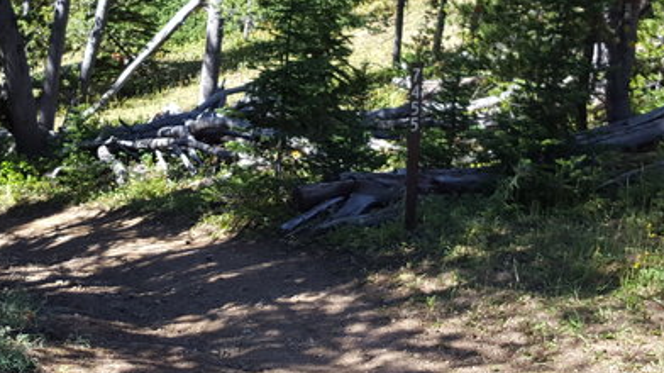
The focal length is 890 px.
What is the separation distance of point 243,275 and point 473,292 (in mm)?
2775

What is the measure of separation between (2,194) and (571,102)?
943 cm

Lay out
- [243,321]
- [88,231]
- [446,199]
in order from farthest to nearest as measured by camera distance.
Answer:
1. [88,231]
2. [446,199]
3. [243,321]

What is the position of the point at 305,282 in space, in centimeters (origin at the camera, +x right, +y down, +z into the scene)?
(-29, 101, 939)

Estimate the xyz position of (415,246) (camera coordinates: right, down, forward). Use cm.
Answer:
(87, 64, 965)

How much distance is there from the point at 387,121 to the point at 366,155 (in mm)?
2486

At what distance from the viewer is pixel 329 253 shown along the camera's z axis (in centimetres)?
1014

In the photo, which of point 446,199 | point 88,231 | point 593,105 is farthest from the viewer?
point 593,105

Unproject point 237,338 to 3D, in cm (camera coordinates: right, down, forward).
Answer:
(-87, 139, 814)

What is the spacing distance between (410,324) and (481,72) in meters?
3.77

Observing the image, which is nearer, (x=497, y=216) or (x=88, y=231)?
(x=497, y=216)

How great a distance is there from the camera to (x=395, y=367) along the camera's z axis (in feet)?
23.5

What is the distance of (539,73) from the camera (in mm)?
10197

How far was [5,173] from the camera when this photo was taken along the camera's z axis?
15.1 m

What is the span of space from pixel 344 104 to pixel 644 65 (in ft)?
20.2

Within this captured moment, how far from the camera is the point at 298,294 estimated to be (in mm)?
9057

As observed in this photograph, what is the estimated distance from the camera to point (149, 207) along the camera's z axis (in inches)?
510

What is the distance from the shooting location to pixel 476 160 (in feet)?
36.0

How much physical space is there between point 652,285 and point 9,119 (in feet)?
39.5

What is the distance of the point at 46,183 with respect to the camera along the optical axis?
14774 millimetres

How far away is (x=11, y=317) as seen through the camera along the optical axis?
7272 mm

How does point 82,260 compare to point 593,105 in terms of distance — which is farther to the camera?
point 593,105

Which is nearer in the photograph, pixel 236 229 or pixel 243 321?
pixel 243 321
